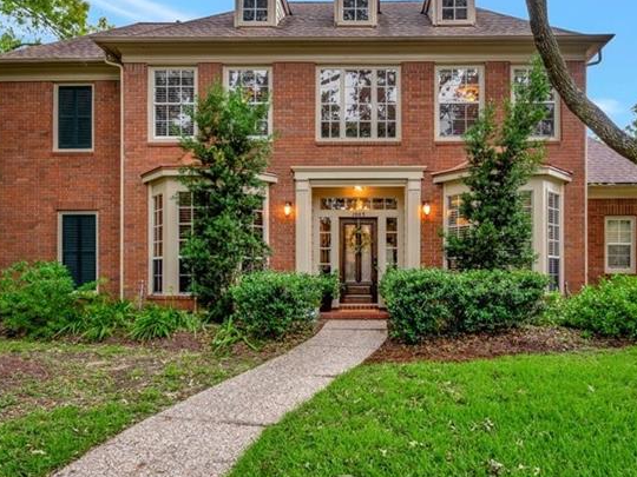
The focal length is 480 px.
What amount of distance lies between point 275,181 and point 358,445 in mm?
8060

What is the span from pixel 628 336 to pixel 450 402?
4.28 m

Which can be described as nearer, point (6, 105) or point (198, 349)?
point (198, 349)

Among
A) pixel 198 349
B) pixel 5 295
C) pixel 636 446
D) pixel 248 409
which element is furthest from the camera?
pixel 5 295

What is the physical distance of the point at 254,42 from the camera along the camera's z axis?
1083 centimetres

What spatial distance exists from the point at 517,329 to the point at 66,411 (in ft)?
18.9

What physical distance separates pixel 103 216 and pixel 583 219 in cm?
1113

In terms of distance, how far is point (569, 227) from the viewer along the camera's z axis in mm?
10282

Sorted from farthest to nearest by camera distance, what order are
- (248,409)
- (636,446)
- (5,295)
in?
1. (5,295)
2. (248,409)
3. (636,446)

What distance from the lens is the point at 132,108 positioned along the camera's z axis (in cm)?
1144

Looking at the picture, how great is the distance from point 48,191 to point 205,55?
4959 mm

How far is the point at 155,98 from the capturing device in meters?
11.5

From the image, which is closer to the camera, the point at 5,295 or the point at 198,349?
the point at 198,349

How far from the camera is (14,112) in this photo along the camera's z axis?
12181 millimetres

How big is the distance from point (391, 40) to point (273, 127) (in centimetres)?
327

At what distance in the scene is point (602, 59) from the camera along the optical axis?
10186 millimetres

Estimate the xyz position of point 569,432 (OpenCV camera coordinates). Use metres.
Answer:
(1.87, 1.44, 3.44)

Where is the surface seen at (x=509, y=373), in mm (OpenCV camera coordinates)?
(2077, 1459, 5068)

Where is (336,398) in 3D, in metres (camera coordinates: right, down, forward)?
(0.20, 1.49, 4.54)

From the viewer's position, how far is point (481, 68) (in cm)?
1052

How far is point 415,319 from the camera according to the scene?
674 centimetres

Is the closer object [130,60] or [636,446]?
[636,446]

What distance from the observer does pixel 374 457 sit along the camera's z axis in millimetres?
3236
